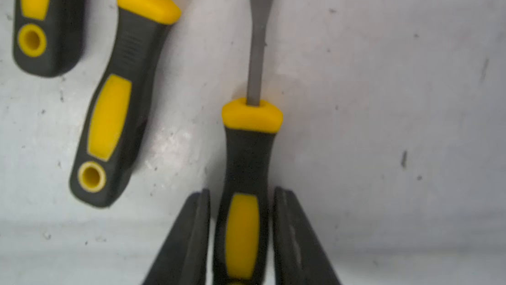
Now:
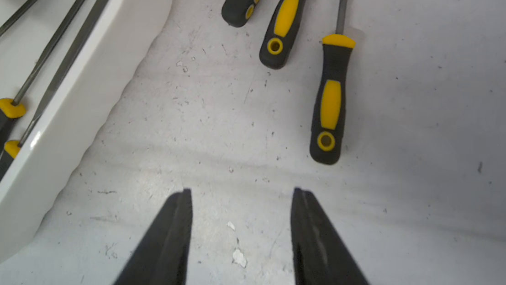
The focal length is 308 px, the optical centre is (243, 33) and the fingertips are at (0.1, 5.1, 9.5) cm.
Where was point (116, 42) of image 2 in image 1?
out of view
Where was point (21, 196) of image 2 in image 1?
out of view
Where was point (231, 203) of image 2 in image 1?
[61, 279]
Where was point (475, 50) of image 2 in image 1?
out of view
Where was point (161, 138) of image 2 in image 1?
out of view
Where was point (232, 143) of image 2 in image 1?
[38, 197]
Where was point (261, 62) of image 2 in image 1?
[24, 71]
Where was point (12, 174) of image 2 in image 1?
out of view
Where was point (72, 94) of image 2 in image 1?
out of view
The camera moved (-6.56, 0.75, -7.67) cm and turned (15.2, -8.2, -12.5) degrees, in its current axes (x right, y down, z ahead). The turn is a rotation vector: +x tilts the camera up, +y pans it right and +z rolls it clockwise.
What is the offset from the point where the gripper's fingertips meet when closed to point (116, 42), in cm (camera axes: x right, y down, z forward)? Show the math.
Match in image 1: out of view, so can't triangulate
Estimated depth ≈ 15.0 cm
Right of the camera = (x - centre x) · depth / focal length = (116 - 243) · 15.0 / 308 = -6.2 cm
Down from the camera = (y - centre y) · depth / focal length = (42 - 33) · 15.0 / 308 = 0.4 cm
Offset = (right, down, depth) - fingertips = (-6.2, 0.4, 15.0) - (0.1, 5.1, 9.5) = (-6.3, -4.7, 5.5) cm
Between the fingers? no
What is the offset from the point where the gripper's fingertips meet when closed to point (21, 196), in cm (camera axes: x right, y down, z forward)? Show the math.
Match in image 1: out of view, so can't triangulate
Estimated depth ≈ 15.1 cm
Right of the camera ≈ -10.9 cm
Down from the camera ≈ 7.5 cm
Offset = (right, down, depth) - fingertips = (-10.9, 7.5, 15.1) - (0.1, 5.1, 9.5) = (-11.0, 2.4, 5.6) cm
Between the fingers? no
